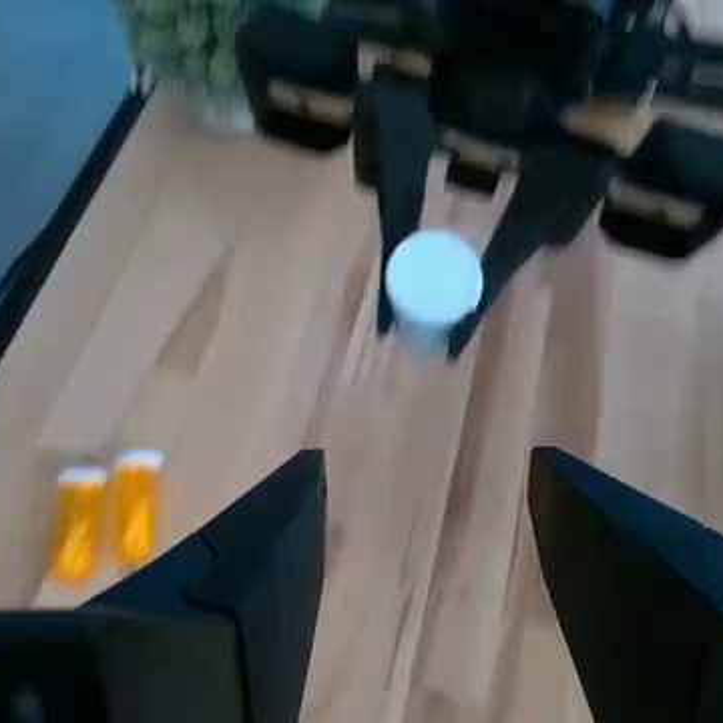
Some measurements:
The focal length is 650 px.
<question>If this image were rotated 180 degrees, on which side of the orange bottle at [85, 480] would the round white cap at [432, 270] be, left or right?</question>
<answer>Left</answer>
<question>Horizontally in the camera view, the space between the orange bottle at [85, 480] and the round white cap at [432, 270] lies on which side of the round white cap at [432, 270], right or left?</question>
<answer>Left</answer>
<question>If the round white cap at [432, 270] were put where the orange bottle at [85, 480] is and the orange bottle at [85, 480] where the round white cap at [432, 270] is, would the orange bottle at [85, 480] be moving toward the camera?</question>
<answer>Yes</answer>
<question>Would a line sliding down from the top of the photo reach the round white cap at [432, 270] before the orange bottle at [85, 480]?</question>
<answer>Yes</answer>
